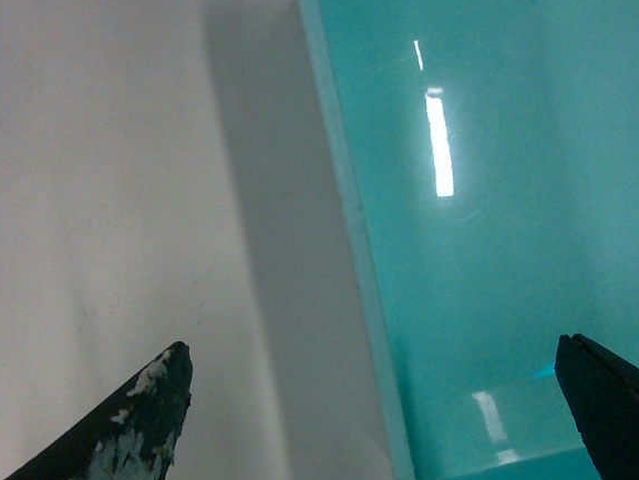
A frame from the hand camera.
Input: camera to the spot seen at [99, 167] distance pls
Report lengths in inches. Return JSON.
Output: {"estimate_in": 7}
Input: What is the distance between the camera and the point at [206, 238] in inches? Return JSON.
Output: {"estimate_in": 7}
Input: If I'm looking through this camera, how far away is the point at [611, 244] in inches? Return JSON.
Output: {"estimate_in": 7}
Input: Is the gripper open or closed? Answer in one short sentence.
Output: The gripper is open.
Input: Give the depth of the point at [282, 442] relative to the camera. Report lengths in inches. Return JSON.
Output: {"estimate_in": 7}
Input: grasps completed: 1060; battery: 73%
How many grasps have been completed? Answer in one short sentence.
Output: 1060 grasps have been completed.
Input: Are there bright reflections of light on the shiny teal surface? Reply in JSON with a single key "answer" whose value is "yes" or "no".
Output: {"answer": "yes"}
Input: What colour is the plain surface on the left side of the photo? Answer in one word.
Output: Grey
